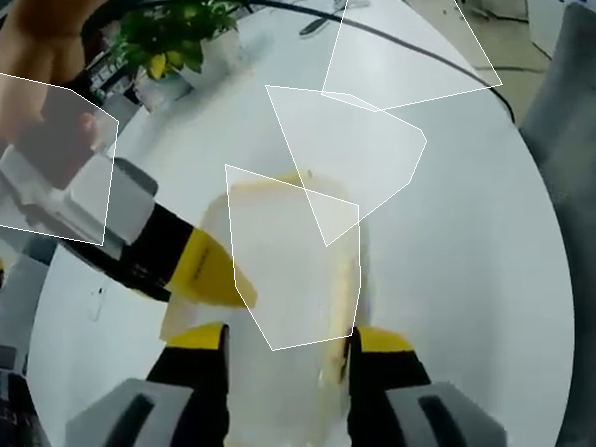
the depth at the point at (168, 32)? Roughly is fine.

39 centimeters

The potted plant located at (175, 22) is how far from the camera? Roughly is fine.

38 centimeters

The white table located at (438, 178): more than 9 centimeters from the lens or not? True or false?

true

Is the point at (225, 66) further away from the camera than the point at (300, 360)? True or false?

true

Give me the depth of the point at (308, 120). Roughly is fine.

31 centimeters

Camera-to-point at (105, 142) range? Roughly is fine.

194 centimeters

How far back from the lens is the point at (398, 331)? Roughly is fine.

15 centimeters

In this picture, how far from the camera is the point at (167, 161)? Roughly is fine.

43 centimeters

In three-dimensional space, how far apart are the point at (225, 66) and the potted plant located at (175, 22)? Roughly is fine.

18 centimeters

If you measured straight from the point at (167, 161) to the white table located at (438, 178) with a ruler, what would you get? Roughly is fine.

45 centimeters

